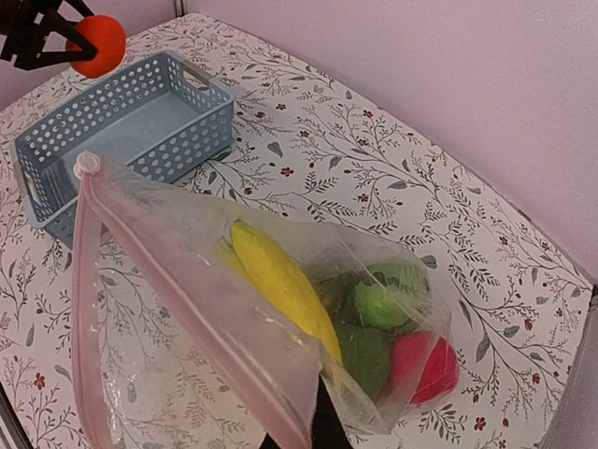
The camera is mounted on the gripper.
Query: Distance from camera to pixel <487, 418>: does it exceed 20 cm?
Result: yes
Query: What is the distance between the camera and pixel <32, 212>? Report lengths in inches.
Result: 10.4 in
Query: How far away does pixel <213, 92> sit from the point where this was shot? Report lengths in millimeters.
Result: 401 mm
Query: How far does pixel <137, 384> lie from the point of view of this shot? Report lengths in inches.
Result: 10.5 in
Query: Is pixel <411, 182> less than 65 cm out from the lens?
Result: yes
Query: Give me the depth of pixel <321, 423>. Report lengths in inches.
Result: 2.5 in
